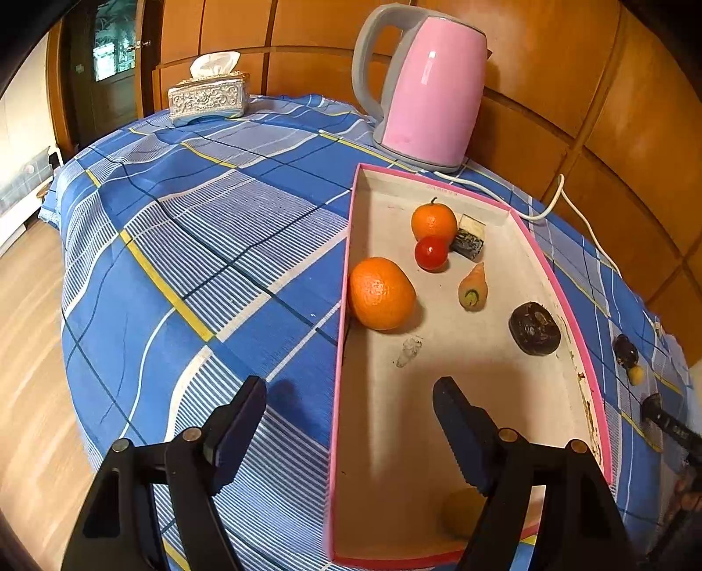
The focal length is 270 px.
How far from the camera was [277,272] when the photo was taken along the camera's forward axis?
17.6 centimetres

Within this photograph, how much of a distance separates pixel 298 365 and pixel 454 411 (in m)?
0.083

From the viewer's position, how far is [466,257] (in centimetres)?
22.3

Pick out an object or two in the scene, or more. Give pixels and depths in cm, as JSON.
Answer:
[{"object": "tray", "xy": [439, 185], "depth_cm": 25.1}, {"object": "kettle", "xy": [432, 88], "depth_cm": 24.4}, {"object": "tomato", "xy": [431, 253], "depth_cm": 18.6}, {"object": "large orange", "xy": [382, 293], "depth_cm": 13.5}]

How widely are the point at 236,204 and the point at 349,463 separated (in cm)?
22.7

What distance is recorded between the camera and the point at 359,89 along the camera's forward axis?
27.1 centimetres

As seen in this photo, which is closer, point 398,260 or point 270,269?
point 270,269

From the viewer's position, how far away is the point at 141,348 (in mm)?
136

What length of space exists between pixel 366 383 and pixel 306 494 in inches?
2.61

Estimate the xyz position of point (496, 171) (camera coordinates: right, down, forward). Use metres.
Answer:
(0.290, -0.265, 0.425)

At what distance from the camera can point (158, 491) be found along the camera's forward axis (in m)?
0.096

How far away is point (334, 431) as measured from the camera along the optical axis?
9.3cm

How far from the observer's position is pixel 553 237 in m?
0.318

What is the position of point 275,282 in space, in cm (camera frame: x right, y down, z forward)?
(-4.8, -1.5, 17.0)

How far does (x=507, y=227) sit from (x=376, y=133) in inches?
8.87

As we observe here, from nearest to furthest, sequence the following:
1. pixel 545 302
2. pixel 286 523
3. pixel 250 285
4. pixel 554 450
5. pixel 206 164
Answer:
pixel 554 450, pixel 286 523, pixel 250 285, pixel 545 302, pixel 206 164

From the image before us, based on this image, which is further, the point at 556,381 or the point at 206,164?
the point at 206,164

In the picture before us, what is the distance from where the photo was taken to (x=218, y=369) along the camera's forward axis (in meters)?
0.130
